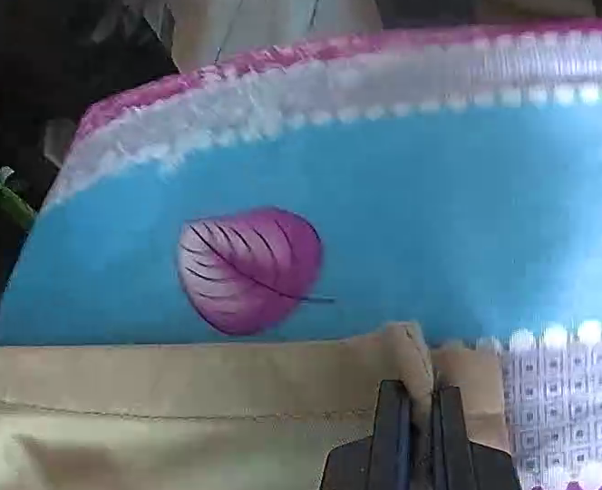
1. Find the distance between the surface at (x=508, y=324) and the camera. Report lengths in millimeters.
137
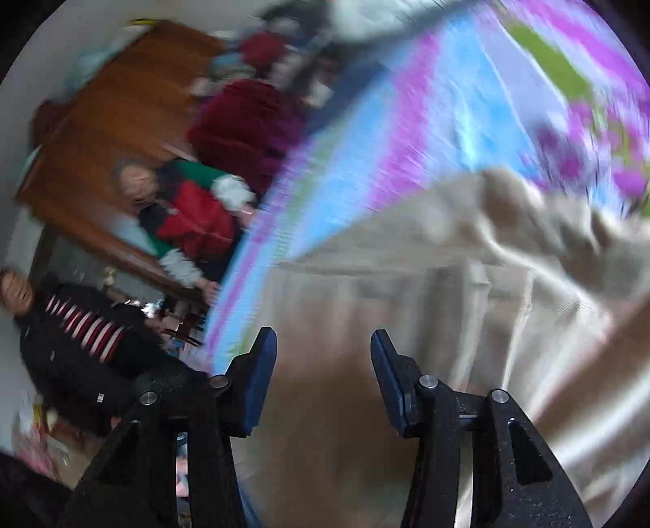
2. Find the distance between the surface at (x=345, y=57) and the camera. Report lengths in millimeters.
896
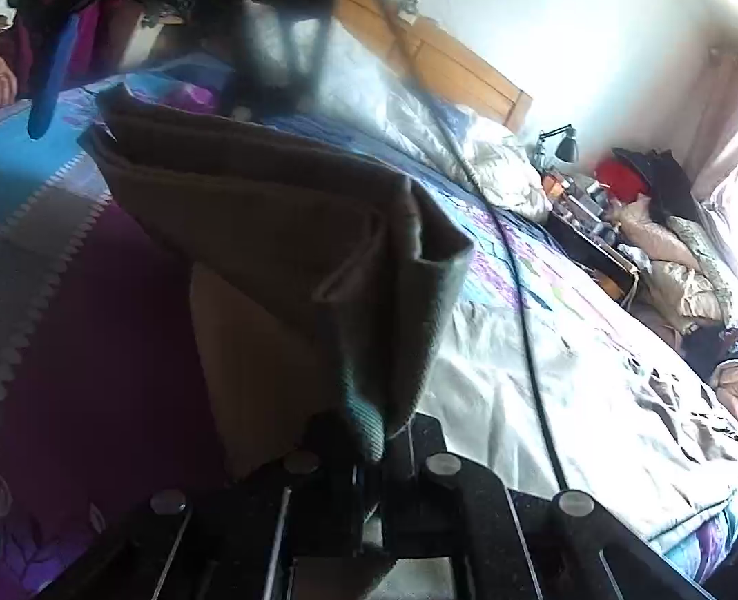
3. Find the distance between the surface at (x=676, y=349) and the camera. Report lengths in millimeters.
1429
